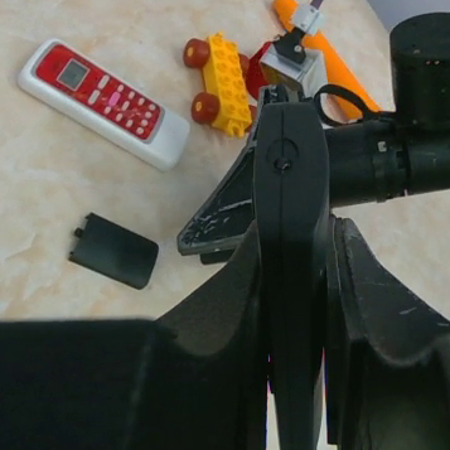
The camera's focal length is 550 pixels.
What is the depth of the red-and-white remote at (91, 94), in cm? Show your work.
Real size ≈ 13.1 cm
Edge pixels: (31, 58), (182, 149)
Apparent size = √((182 - 31)² + (149 - 58)²) = 176 px
Depth = focal length · real size / apparent size = 550 · 13.1 / 176 = 40.9 cm
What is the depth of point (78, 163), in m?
0.403
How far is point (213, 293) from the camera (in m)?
0.098
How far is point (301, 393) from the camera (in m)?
0.110
